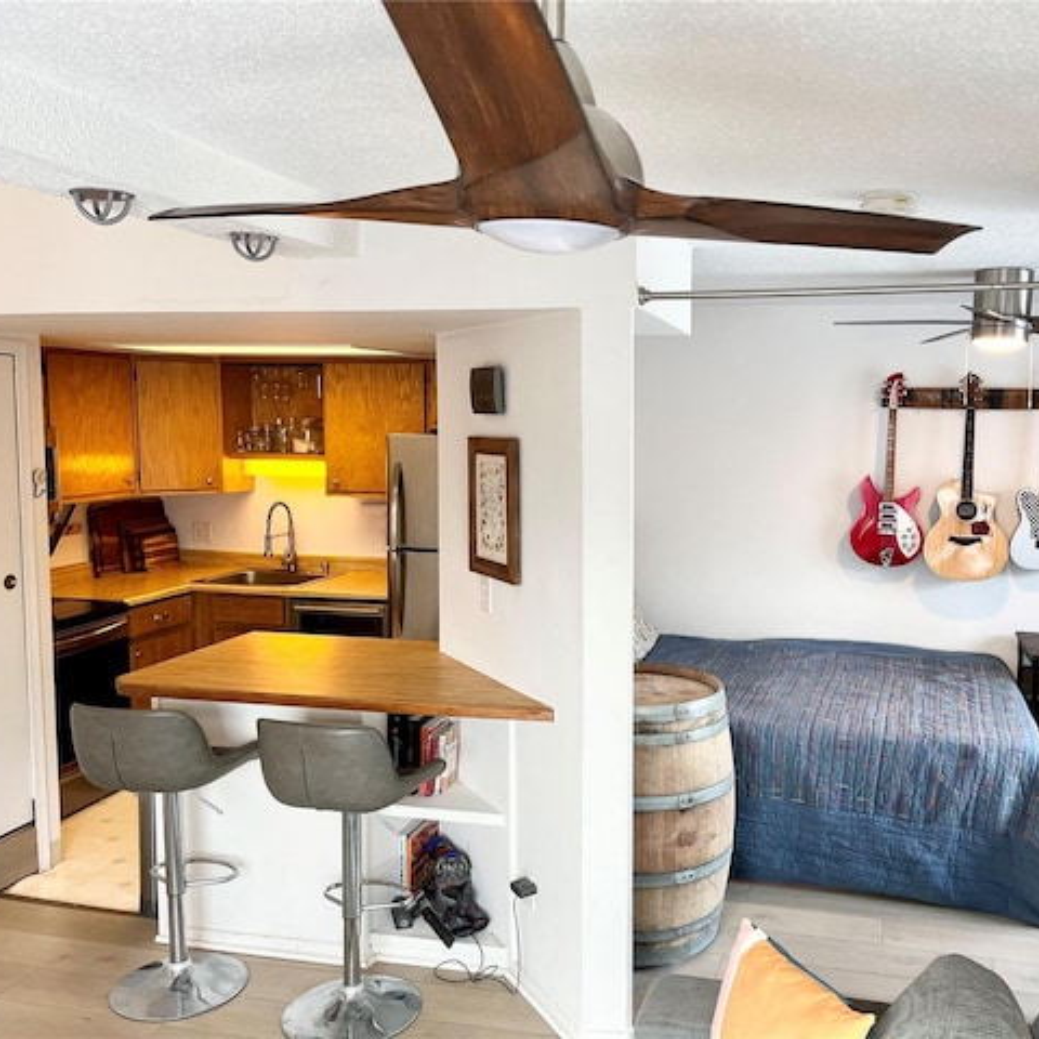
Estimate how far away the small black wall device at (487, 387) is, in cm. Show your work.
Endpoints: (488, 365), (488, 415)
Actual span ≈ 15.3 cm
Span in the image = 415 - 365 = 50 px
Focal length ≈ 1050 px
Distance = focal length · actual span / span in the image = 1050 · 15.3 / 50 = 321.3 cm
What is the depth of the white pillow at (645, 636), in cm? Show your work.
Endpoints: (637, 602), (637, 662)
Actual span ≈ 28.3 cm
Span in the image = 662 - 602 = 60 px
Distance = focal length · actual span / span in the image = 1050 · 28.3 / 60 = 495.2 cm
